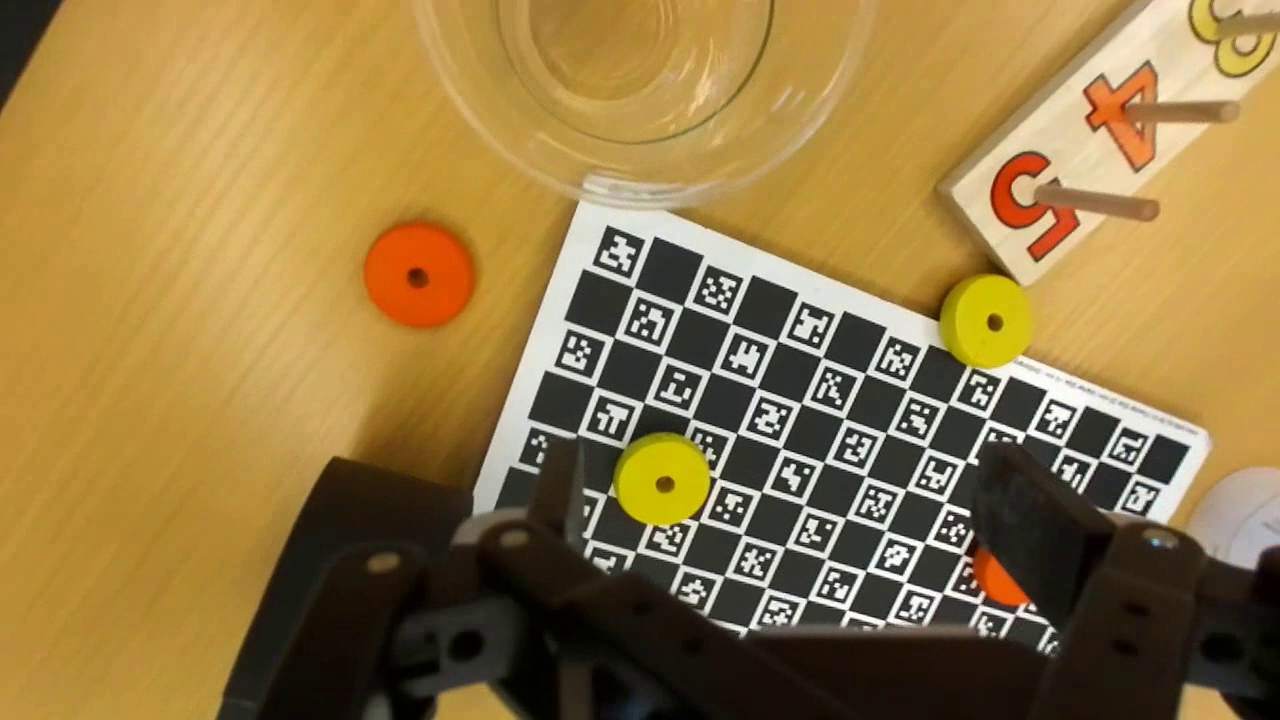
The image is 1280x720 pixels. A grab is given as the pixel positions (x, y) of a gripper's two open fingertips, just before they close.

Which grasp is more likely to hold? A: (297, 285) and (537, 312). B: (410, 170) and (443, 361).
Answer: B

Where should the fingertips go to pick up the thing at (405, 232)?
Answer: [[350, 219], [491, 320]]

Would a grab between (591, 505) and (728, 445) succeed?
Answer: Yes

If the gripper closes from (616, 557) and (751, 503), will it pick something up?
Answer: No

